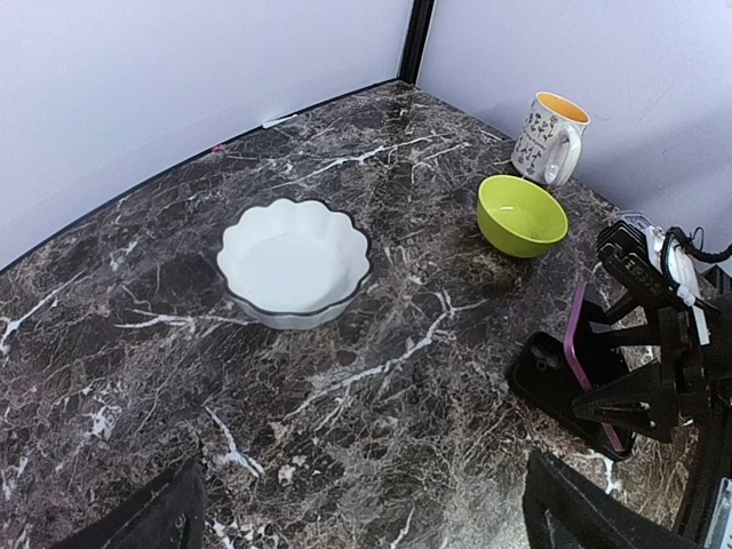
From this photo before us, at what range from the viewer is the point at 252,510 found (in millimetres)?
242

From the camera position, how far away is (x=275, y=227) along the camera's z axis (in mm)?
389

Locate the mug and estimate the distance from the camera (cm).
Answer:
[548, 140], 47.7 cm

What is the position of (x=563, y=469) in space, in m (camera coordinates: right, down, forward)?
(0.049, 0.046, 0.077)

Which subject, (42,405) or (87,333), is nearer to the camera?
(42,405)

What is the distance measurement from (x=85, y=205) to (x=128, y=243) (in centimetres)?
11.7

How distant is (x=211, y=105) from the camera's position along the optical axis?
1.584 ft

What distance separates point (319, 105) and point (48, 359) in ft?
1.825

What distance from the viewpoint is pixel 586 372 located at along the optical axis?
233 millimetres

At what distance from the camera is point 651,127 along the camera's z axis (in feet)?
1.599

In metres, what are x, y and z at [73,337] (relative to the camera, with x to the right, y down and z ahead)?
(-0.267, 0.058, 0.301)

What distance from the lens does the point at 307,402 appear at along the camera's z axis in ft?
0.991

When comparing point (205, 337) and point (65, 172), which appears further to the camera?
point (65, 172)

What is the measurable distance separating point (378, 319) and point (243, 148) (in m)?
0.312

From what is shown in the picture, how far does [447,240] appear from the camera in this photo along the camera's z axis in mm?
435

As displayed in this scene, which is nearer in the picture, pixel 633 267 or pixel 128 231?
pixel 633 267

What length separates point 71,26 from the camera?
0.892ft

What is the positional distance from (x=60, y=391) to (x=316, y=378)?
0.234 meters
